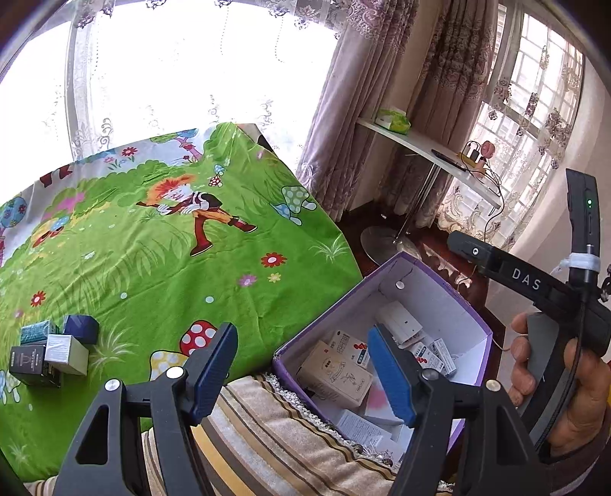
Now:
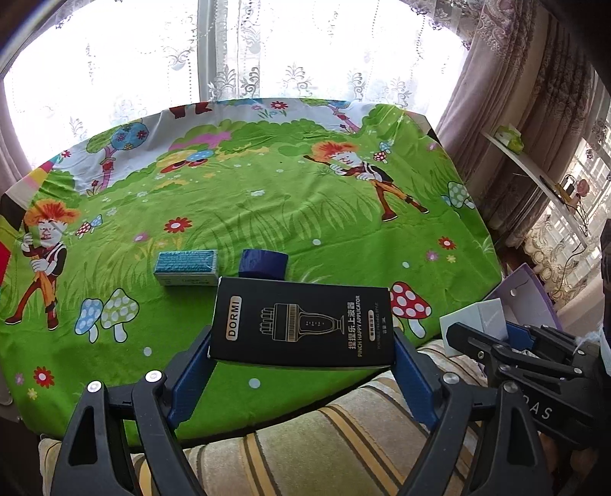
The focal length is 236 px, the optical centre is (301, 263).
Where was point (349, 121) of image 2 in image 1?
[194, 149]
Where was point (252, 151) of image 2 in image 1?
[96, 209]
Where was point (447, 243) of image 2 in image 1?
[272, 260]
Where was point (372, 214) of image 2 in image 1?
[182, 250]
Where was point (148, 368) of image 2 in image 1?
[34, 419]
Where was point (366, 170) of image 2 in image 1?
[193, 201]
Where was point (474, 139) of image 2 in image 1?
[352, 130]
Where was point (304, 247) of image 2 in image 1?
[113, 303]
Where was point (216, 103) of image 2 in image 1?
[75, 163]
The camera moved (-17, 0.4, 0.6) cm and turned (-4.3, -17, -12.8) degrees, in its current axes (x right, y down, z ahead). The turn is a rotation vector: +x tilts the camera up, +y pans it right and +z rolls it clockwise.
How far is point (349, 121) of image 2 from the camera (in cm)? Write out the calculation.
Match in image 1: (194, 149)
Lens distortion: too large to triangulate
Depth ≈ 53.6 cm
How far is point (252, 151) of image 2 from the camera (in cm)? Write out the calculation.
Match in image 1: (96, 209)
Lens distortion: too large to triangulate
Depth ≈ 41.8 cm
